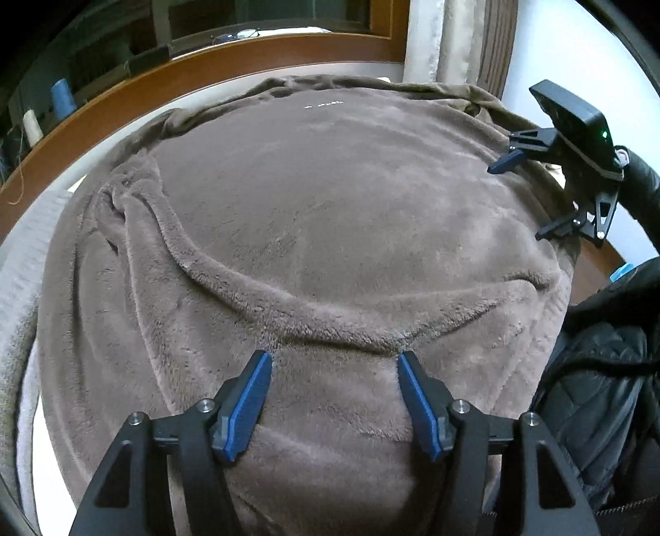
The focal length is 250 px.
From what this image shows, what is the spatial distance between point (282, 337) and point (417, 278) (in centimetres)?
8.0

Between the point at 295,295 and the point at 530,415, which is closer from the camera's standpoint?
the point at 530,415

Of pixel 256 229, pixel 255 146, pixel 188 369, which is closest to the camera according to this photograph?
pixel 188 369

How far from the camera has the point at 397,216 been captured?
0.170 metres

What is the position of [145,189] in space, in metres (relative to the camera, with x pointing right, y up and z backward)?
(-0.191, 0.100, -0.196)

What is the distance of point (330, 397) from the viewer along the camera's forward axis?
106 mm

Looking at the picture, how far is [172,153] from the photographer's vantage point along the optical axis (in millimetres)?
256

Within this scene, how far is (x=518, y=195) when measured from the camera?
20.0 cm

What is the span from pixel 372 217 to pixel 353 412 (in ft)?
0.407

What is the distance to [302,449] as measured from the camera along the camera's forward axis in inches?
3.59

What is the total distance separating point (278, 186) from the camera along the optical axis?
7.48 inches

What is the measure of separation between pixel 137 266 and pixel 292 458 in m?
0.160

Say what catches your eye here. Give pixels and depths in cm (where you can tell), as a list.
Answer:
- wooden rail (124,95)
- brown fleece garment (330,215): 17.1 cm

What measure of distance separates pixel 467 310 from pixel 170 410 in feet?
0.534

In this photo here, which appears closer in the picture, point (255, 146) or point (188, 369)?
point (188, 369)

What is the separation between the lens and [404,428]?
9.5 cm

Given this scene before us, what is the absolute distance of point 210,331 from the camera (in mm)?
127

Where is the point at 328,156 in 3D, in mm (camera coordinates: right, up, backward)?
(-2, 123, -218)
